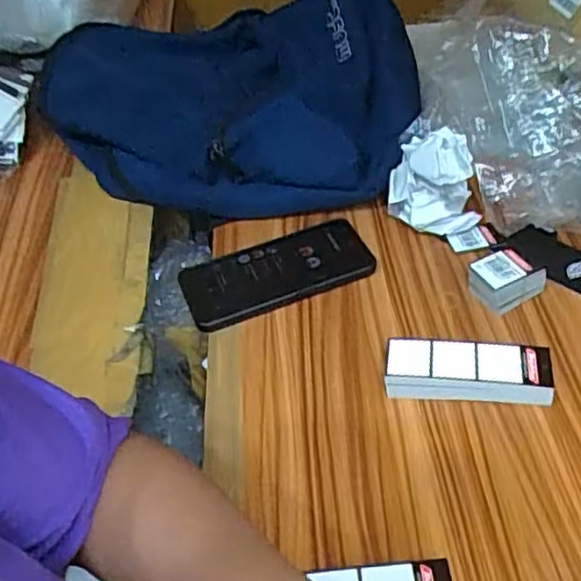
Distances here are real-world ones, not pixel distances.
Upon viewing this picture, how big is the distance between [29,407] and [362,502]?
22.8 centimetres

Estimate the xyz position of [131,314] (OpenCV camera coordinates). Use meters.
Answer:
(-0.143, 0.022, 0.589)

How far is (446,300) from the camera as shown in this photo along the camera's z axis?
569 millimetres

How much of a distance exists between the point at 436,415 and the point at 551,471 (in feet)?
0.29

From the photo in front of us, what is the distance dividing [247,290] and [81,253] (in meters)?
0.19

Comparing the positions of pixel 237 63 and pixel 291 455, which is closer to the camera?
pixel 291 455

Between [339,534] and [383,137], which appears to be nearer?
[339,534]

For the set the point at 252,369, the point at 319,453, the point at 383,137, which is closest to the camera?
the point at 319,453

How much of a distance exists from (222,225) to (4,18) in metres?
0.48

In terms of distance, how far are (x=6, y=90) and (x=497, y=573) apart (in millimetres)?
709

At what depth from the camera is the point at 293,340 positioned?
556mm

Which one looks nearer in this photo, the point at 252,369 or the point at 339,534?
the point at 339,534

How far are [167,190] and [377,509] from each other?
15.92 inches

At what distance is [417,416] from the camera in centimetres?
48.3

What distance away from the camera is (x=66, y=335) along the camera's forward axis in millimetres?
581

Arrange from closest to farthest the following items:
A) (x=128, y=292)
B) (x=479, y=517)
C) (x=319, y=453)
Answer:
(x=479, y=517) < (x=319, y=453) < (x=128, y=292)

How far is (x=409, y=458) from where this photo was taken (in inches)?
18.04

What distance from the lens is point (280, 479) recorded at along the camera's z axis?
46.5 cm

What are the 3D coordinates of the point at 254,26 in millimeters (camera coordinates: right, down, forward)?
(-46, -333, 830)

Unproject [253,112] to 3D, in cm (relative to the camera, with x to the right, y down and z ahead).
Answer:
(-3.8, -18.2, 67.2)

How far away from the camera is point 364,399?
492mm

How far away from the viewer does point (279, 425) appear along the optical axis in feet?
1.64

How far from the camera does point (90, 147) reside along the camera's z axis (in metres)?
0.73
